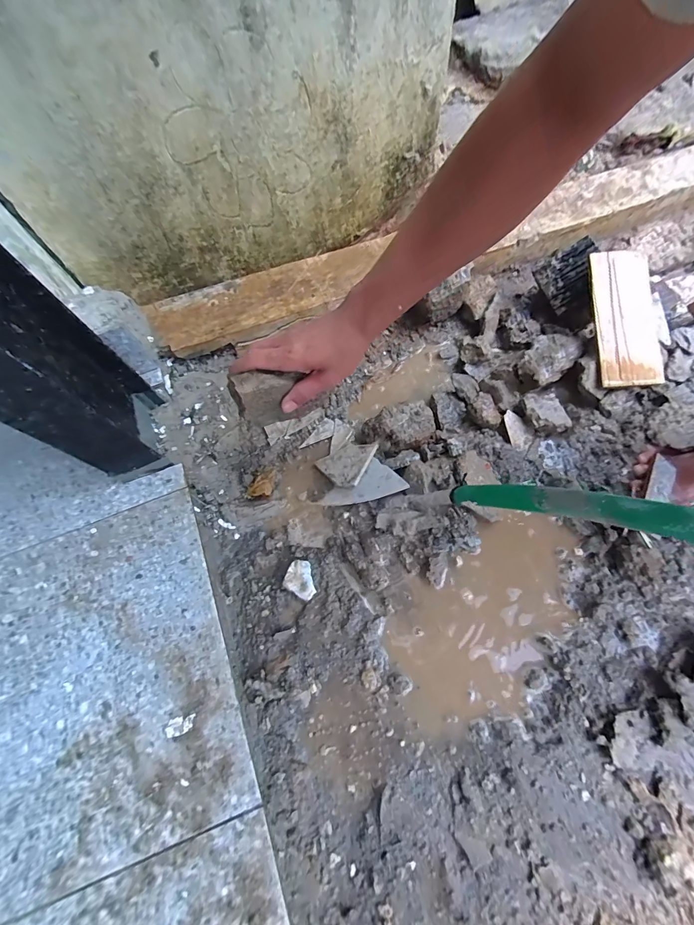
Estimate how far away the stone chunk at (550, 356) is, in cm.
65.1
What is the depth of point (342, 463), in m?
0.62
